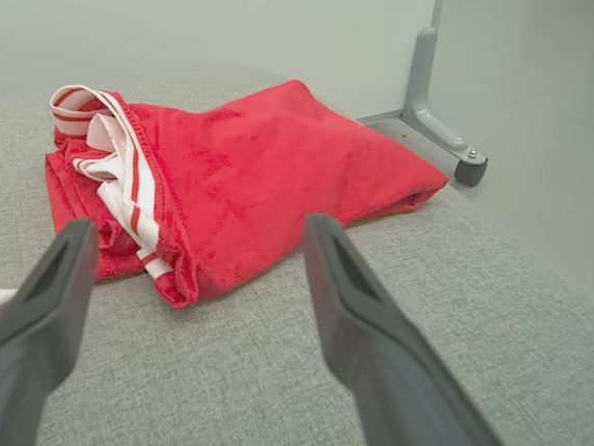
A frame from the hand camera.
which one is more distant point (583, 402) or point (152, 409)
Answer:
I think point (583, 402).
which one is more distant point (4, 110) or point (591, 251)
Answer:
I think point (591, 251).
which one is more distant point (427, 64) or point (308, 403)
Answer:
I think point (427, 64).
How far away does point (113, 161) sit from the point where this was shot, in millimetres?
Answer:
269 mm, roughly.
Point (4, 110) from point (591, 251), distance, in millimetres?
Answer:
986 mm
How distant is point (308, 403) from point (152, 409), in millimetres?
Answer:
My estimate is 63 mm.
Tell me how far it is between point (427, 64) and point (583, 402). Give it in millimetres.
Answer:
About 928 mm apart.
